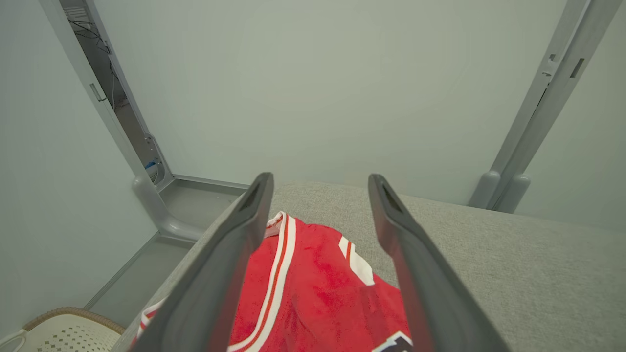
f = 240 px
[request] What's the distance to the surface at <120, 288> from the camera position? I need it in centimeters. Number only.
[reply] 51.9
[request] Work out how far the red jersey at <318, 288> is from the surface at <120, 288>. I need it in centimeters. Number only.
[reply] 59.6
[request] From this vantage point, how far off is the red jersey at <318, 288>? I need it in centimeters. Number only.
[reply] 16.3
[request] what is distance between the surface at <551, 53> and the surface at <228, 86>
I need it in centimeters. Number only.
[reply] 66.1
[request] Which one is closer up, the surface at <109, 326> or the surface at <243, 178>?
[reply] surface at <109, 326>
[request] How far is it from the surface at <109, 326> over to the surface at <415, 183>? I need it in centimeters. Number only.
[reply] 69.8
[request] Please report the distance between the lens and the surface at <551, 53>. I need it in centimeters. Number only.
[reply] 39.9
[request] What is the true 3D distance from the surface at <243, 178> to the surface at <473, 222>? I need it in centimeters. Number only.
[reply] 64.8
